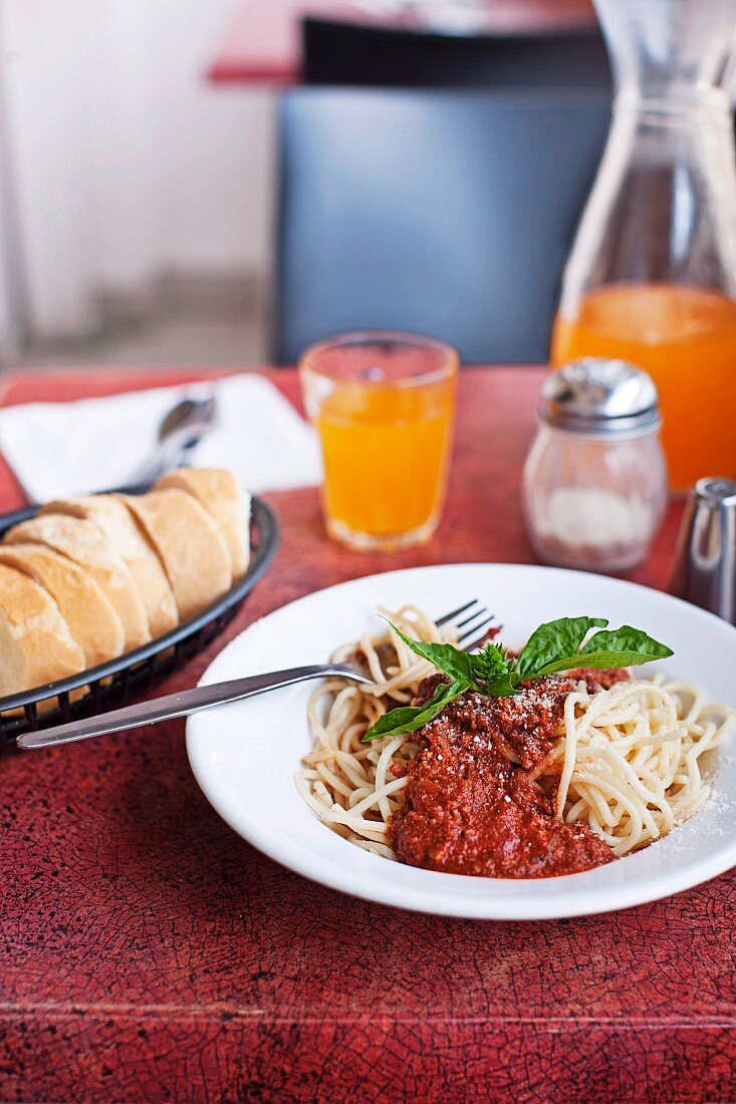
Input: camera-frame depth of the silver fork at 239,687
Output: About 60.1 centimetres
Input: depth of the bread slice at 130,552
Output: About 65.8 centimetres
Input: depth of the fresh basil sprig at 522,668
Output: About 60.3 centimetres
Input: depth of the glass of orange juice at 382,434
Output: About 78.7 centimetres
